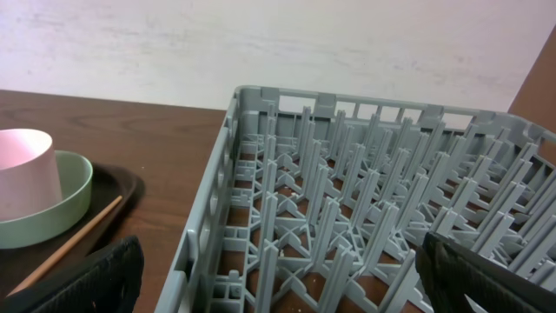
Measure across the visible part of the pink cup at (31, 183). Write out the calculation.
Real size: about 8.4 cm
Endpoints: (31, 129), (31, 214)
Apparent size = 214 - 129 = 85 px
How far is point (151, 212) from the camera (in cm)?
32.8
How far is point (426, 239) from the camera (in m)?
0.093
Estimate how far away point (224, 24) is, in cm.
52.7
